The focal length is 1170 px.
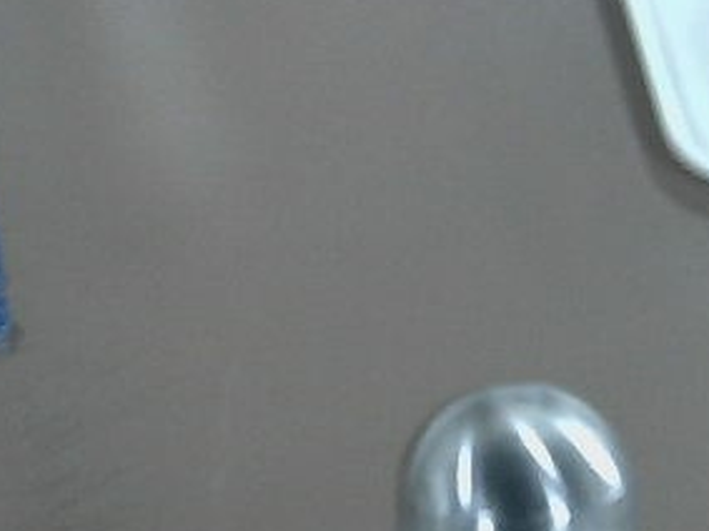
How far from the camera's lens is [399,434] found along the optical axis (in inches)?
15.67

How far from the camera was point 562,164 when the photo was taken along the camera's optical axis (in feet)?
1.401

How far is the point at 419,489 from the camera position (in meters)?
0.113

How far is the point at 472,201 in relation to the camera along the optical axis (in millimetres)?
424

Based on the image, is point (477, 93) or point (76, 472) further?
point (477, 93)

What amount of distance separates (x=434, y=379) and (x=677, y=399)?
0.084 meters

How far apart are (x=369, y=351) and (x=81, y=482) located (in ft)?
0.353

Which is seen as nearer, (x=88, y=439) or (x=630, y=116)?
(x=88, y=439)

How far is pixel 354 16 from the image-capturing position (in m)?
0.452

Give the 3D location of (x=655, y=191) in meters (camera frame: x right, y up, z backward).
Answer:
(0.110, 0.027, -0.421)

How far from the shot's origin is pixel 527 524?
0.109 metres

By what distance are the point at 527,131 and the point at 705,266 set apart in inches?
3.23

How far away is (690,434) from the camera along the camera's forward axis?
39.1 centimetres

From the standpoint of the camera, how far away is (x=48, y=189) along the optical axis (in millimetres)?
437

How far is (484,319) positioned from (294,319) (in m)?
0.067

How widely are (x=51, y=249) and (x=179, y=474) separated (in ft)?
0.316

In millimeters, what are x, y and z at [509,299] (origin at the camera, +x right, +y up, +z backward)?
(55, -12, -411)

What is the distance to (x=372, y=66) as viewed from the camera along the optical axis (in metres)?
0.445

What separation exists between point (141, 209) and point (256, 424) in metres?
0.092

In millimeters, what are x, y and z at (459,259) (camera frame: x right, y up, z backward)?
(38, 2, -417)
